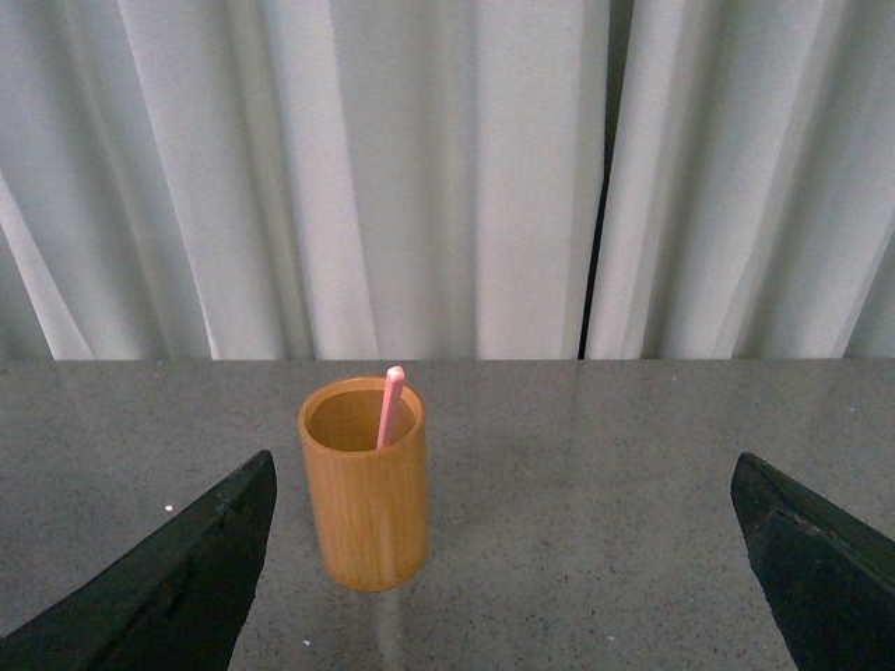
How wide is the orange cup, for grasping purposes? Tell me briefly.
0.075 m, roughly.
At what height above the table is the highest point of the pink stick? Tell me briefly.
It reaches 0.203 m.
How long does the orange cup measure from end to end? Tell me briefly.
That's around 0.149 m.
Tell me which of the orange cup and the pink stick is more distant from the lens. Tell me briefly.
The more distant is the orange cup.
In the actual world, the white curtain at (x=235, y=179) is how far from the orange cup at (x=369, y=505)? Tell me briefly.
The distance is about 0.381 m.
